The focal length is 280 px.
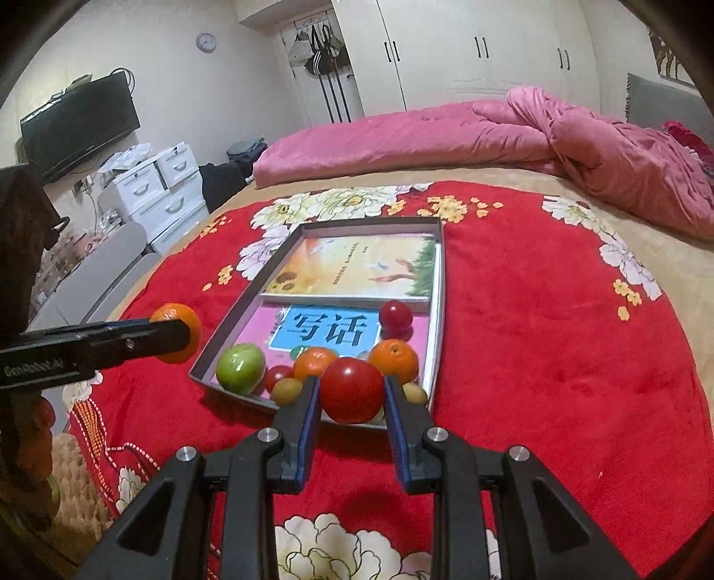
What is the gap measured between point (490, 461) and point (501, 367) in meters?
0.161

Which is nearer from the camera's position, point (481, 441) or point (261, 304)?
point (481, 441)

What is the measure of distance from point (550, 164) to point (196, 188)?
1.727m

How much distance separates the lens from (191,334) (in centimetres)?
14.5

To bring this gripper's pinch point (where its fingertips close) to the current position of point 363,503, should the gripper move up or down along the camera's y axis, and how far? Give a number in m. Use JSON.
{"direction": "down", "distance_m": 0.096}

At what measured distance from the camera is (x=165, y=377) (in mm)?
276

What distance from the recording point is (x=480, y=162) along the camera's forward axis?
23.36 inches

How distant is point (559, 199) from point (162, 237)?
161.7 centimetres

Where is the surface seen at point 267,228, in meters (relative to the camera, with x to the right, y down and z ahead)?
(-0.169, -0.163, 0.497)

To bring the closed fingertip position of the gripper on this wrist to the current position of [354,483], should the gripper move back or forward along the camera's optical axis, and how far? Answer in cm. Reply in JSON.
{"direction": "forward", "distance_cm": 4.0}

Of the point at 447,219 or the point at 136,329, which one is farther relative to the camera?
the point at 447,219

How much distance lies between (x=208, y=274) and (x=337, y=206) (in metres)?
0.277

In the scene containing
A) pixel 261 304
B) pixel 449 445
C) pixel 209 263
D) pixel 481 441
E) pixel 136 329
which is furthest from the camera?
pixel 209 263

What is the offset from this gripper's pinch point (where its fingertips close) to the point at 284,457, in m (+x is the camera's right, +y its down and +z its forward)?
(-0.022, 0.007, -0.058)

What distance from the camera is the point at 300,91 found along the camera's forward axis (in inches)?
99.01

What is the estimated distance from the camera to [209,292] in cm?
38.2

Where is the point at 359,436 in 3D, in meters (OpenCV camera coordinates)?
(0.004, 0.096, 0.196)

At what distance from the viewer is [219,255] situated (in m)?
0.464

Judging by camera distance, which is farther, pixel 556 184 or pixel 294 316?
pixel 556 184

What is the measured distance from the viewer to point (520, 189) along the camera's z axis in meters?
0.454

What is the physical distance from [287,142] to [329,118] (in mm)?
2667

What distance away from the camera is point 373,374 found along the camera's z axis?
112 mm

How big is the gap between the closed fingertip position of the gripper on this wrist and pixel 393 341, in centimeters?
8.4

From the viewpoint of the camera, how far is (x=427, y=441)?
75 mm

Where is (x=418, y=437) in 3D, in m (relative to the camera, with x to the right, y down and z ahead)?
(0.020, 0.040, 0.079)

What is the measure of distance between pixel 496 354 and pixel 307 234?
33.9cm

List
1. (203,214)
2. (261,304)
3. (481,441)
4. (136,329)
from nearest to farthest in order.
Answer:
1. (136,329)
2. (481,441)
3. (261,304)
4. (203,214)
